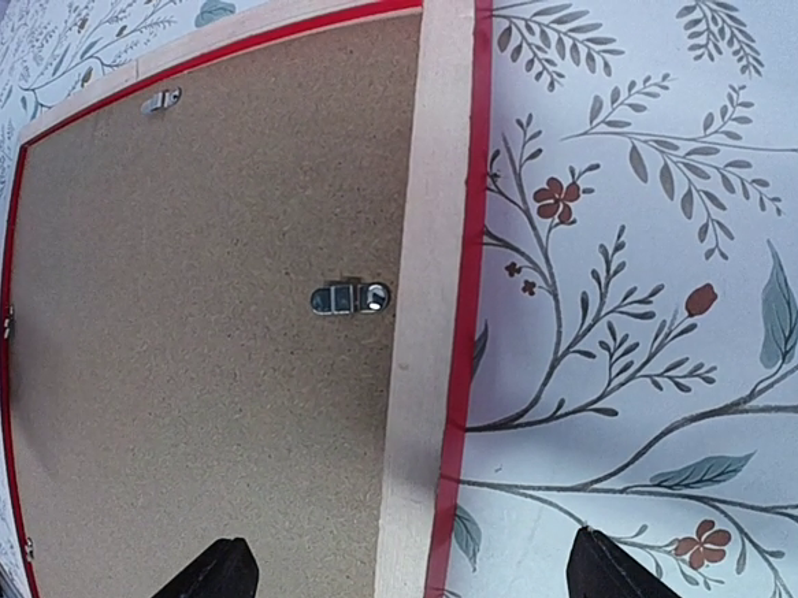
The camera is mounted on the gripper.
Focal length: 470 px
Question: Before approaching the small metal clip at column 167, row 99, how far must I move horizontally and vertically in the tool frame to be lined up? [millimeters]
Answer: left: 103 mm and up: 105 mm

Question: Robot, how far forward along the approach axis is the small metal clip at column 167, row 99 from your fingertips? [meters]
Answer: approximately 0.134 m

